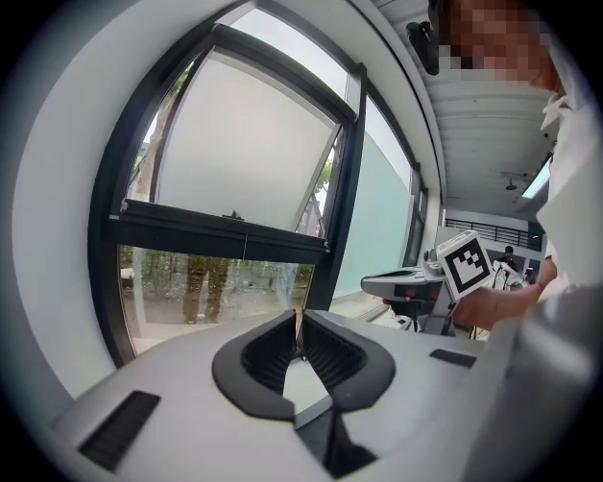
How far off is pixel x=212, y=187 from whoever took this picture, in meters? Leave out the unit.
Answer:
0.611
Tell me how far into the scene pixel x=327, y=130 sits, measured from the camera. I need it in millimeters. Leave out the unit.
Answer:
761
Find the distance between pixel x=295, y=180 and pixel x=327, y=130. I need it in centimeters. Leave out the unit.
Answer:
38.9
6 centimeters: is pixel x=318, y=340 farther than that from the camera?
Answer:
Yes.
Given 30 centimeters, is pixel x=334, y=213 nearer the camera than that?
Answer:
No.
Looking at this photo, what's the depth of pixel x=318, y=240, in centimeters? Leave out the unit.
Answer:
67.3
